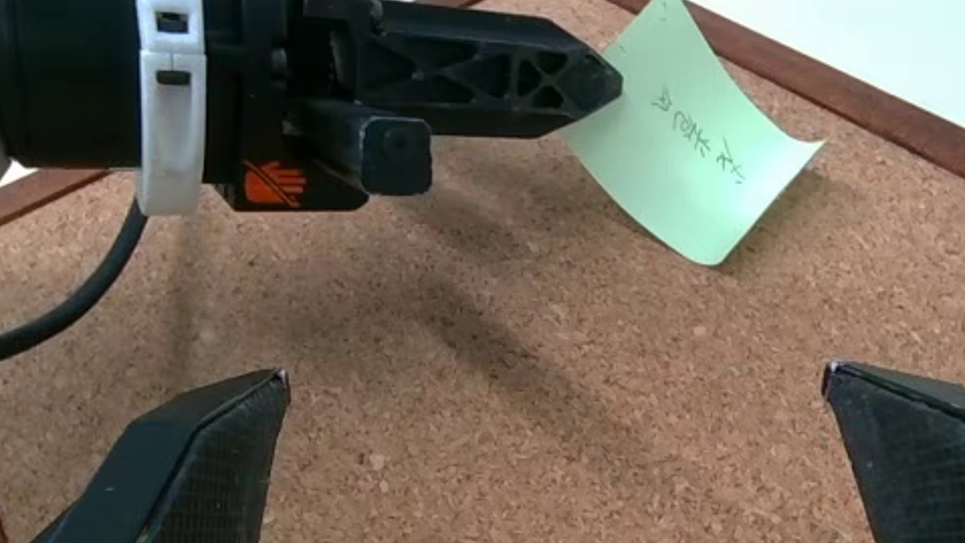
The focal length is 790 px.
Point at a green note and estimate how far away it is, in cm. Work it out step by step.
Pixel: (699, 134)
Opposite edges: (608, 59), (763, 214)
Apparent span = √((763 - 608)² + (214 - 59)²) = 219 px
Physical span ≈ 6.0 cm
Distance = focal length × physical span / apparent span = 790 × 6.0 / 219 = 21.6 cm
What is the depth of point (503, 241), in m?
0.228
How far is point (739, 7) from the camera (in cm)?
31.6
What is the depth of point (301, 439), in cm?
19.0
